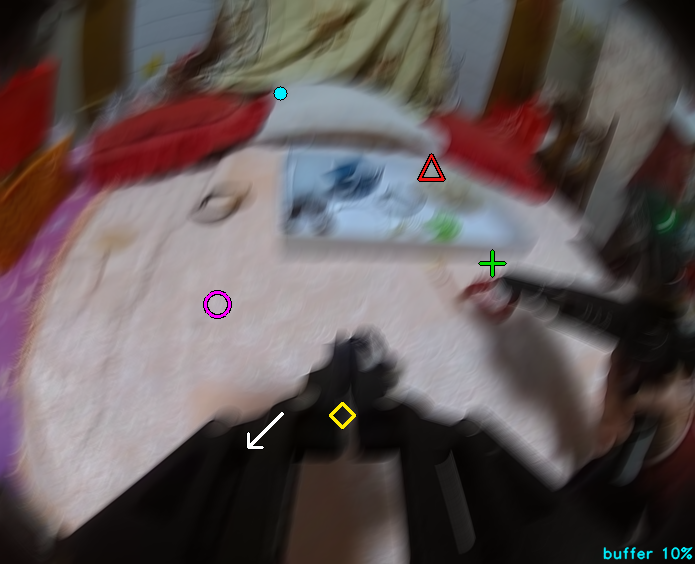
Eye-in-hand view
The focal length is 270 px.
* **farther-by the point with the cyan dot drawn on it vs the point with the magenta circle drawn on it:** 24.3 cm
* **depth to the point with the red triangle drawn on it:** 41.1 cm
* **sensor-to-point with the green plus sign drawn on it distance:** 30.6 cm
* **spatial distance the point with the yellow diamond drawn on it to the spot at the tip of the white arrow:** 3.0 cm
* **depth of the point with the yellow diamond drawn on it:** 7.4 cm
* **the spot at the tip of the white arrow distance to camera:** 6.3 cm
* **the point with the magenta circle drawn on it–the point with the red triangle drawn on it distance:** 39.4 cm
